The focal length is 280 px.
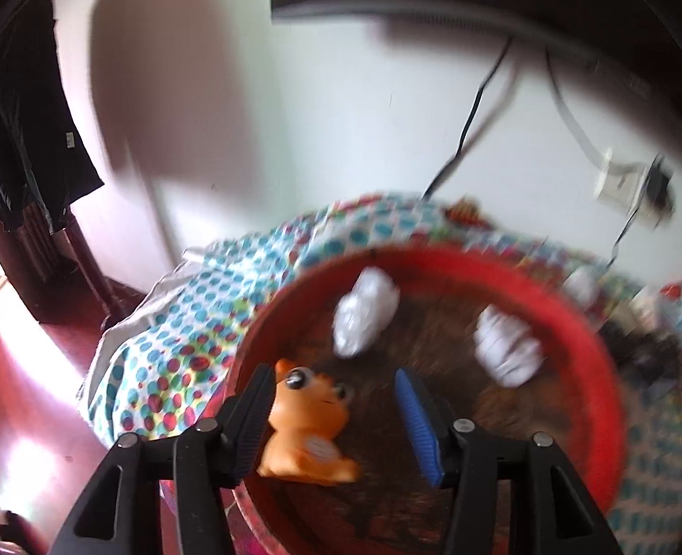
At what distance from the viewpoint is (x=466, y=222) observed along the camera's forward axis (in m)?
0.407

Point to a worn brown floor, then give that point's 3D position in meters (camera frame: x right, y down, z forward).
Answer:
(424, 345), at (0.074, 0.059, 0.237)

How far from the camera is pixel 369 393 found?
7.87 inches

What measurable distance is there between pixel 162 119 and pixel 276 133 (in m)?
0.323

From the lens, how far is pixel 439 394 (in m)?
0.197

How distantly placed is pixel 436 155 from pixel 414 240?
0.158 m

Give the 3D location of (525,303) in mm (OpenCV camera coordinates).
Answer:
(202, 26, 261)

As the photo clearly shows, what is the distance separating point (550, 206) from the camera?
358mm

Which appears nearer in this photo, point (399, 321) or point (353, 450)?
point (353, 450)

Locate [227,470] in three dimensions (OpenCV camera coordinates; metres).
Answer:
(-0.029, 0.050, 0.057)

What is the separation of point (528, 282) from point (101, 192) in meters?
1.229

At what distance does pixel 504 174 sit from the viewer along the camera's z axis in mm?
365

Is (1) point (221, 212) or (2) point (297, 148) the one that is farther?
(1) point (221, 212)

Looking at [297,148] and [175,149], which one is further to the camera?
[175,149]

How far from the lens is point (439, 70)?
12.07 inches

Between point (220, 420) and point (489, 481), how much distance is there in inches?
3.08

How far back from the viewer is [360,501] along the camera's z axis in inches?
5.34

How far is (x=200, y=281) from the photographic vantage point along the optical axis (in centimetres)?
53.1
